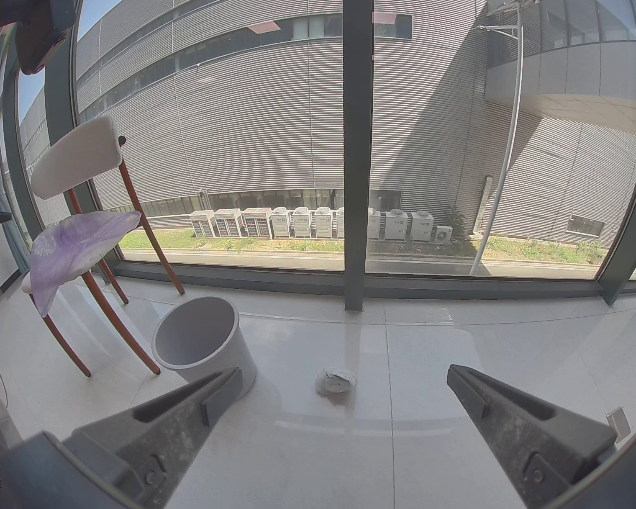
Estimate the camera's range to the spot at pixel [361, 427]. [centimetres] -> 43.4 cm
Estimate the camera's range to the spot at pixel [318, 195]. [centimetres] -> 74.8 cm
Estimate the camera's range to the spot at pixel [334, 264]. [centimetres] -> 88.0 cm
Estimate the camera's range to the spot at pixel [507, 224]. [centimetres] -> 64.0 cm
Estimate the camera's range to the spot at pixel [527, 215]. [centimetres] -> 59.9 cm
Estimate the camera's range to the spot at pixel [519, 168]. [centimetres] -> 53.1 cm
